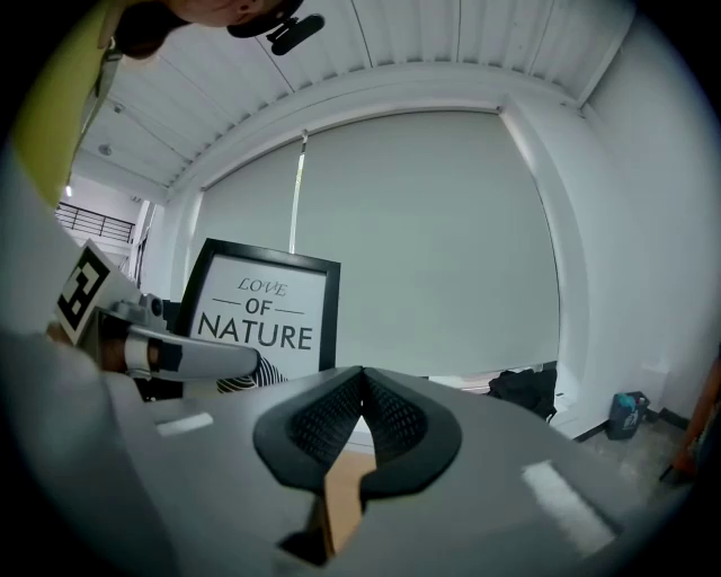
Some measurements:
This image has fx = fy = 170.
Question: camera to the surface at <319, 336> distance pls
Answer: About 16.4cm

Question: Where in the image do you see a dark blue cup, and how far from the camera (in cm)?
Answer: Dark blue cup not found

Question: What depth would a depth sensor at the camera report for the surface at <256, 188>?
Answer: About 125.3cm

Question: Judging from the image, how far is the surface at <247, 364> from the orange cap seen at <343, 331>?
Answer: Not in frame

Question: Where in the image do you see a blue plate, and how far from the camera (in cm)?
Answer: No blue plate in view

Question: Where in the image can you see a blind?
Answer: <428, 248>

